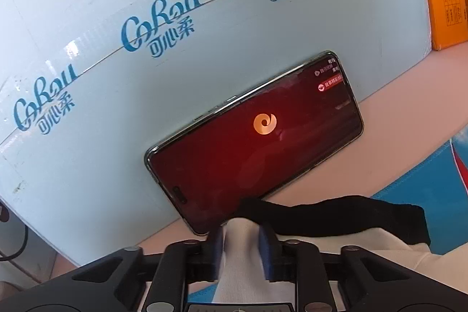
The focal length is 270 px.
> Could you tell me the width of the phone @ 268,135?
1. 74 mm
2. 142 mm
1
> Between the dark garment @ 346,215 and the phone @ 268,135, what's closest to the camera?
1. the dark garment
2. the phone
1
